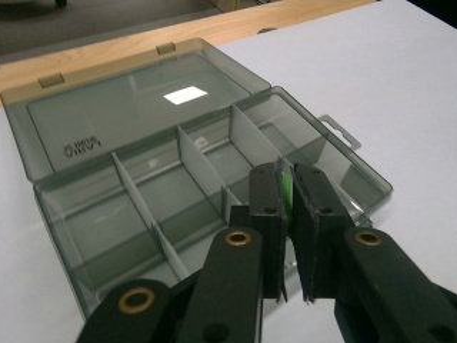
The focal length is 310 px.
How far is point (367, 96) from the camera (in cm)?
34.2
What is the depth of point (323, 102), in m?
0.33
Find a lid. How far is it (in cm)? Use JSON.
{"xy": [90, 110], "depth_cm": 27.1}
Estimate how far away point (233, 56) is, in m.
0.36
